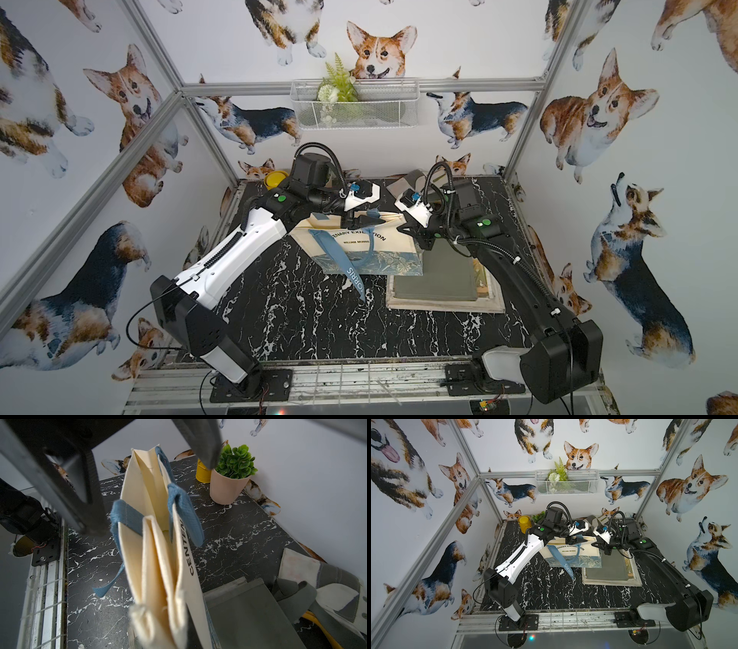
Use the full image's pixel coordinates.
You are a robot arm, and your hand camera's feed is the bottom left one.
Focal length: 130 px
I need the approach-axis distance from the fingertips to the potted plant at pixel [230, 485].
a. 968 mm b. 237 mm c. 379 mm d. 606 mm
c
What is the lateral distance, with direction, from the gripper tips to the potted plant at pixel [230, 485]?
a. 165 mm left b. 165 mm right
b
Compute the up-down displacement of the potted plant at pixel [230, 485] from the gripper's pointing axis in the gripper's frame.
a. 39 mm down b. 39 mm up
b
